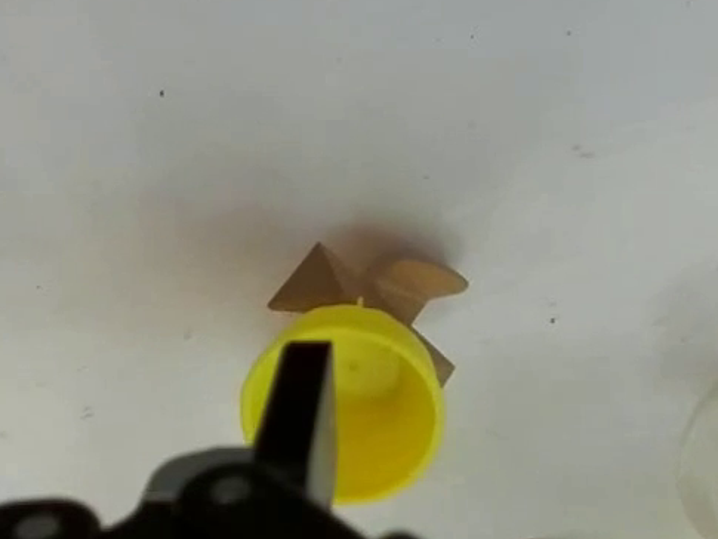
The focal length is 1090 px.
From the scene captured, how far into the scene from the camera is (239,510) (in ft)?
0.374

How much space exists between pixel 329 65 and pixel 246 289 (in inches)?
3.40

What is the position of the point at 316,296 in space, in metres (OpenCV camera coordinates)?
(-0.013, 0.009, 0.345)

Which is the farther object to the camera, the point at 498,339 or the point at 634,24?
the point at 498,339

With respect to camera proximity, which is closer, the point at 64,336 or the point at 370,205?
the point at 370,205

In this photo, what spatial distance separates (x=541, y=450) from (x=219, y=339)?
0.125 m

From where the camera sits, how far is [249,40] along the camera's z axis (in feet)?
1.159

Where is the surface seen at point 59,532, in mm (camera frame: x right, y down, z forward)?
(-29, 26, 111)

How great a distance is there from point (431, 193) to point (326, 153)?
3.8 centimetres

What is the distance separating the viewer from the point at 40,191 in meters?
0.381

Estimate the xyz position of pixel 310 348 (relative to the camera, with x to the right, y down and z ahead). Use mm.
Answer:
(-7, 11, 154)

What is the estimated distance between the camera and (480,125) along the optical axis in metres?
0.357

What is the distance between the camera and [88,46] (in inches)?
14.15

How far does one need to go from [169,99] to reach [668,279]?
0.591 ft

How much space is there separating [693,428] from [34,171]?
0.821 feet

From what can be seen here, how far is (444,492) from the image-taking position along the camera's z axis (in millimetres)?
413

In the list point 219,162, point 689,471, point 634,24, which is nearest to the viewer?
point 634,24

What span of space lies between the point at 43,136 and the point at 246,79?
2.87 inches

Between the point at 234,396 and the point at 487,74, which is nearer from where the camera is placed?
the point at 487,74

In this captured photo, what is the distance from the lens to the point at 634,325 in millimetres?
379

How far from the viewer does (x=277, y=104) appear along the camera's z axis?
361 mm

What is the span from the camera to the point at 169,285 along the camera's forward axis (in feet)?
1.279

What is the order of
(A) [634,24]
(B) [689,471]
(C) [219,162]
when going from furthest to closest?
(B) [689,471]
(C) [219,162]
(A) [634,24]
